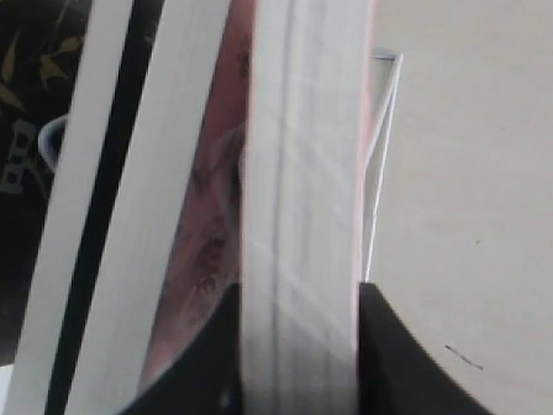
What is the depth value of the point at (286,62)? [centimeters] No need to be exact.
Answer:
The depth is 8 cm.
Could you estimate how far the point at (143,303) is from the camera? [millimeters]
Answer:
I'd estimate 152 mm.
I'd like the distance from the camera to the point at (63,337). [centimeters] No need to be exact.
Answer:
Looks like 16 cm.
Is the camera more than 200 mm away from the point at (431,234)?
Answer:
Yes.
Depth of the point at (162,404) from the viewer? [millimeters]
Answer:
Maybe 71 mm.
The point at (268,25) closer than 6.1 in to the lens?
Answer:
Yes.
